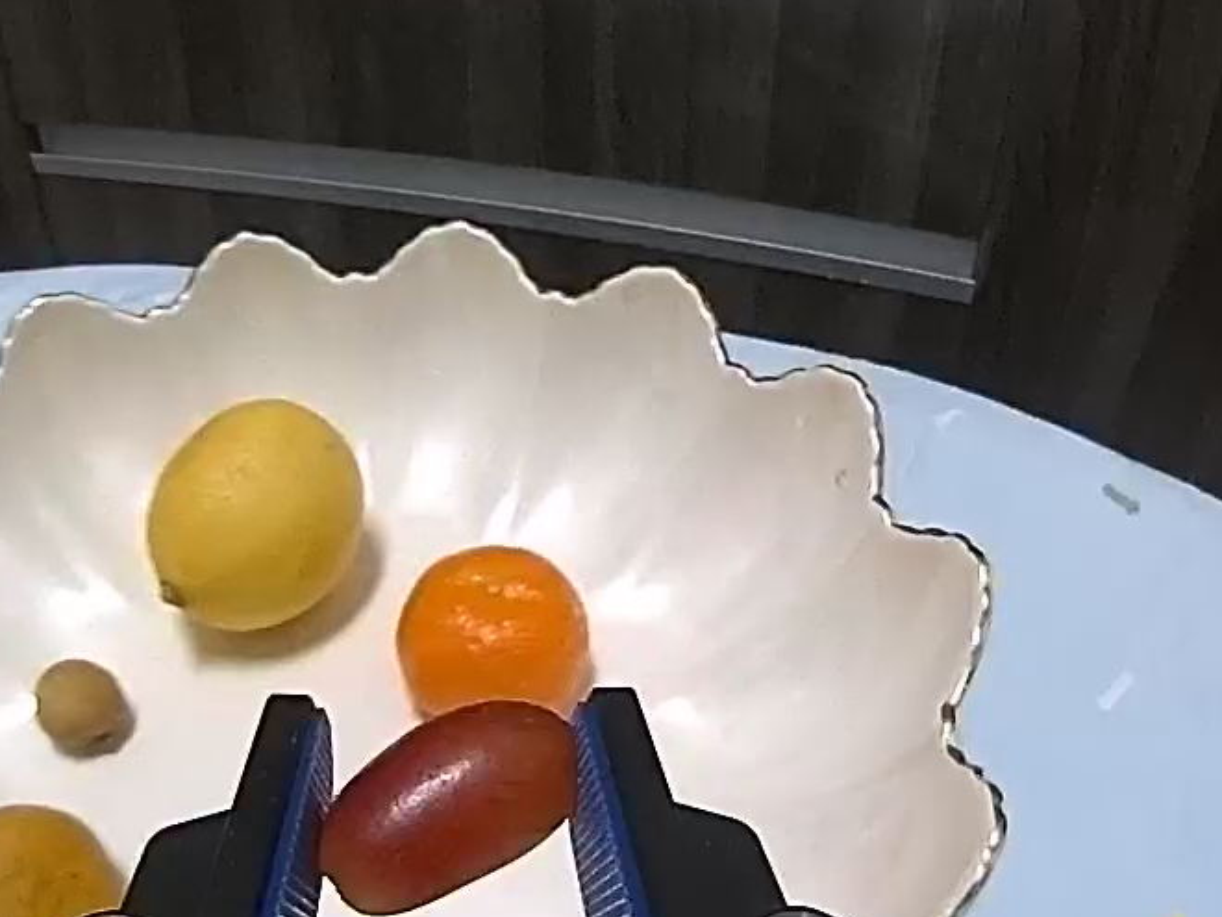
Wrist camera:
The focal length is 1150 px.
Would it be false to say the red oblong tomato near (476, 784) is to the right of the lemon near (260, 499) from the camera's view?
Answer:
no
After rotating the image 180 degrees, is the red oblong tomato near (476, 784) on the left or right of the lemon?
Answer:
left
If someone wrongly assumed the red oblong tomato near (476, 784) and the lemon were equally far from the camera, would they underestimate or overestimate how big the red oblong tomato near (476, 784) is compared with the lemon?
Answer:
overestimate
